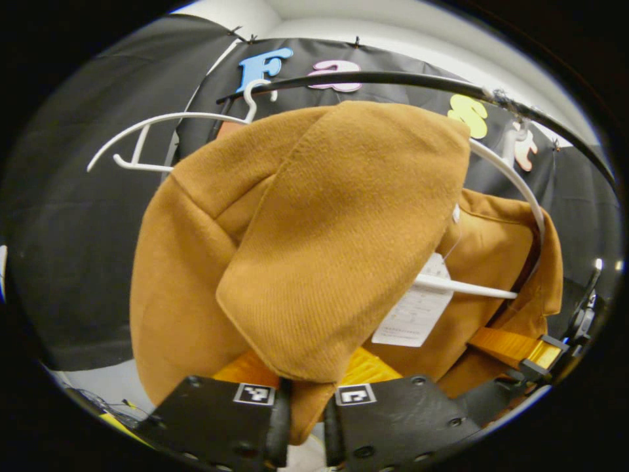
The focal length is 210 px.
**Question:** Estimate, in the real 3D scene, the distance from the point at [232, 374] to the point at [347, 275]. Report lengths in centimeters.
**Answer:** approx. 7.6 cm

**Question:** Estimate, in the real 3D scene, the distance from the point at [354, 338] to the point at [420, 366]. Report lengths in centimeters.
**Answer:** approx. 12.6 cm

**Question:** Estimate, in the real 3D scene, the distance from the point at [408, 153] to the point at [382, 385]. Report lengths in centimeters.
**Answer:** approx. 9.7 cm

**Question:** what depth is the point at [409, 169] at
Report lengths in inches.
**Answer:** approx. 2.5 in

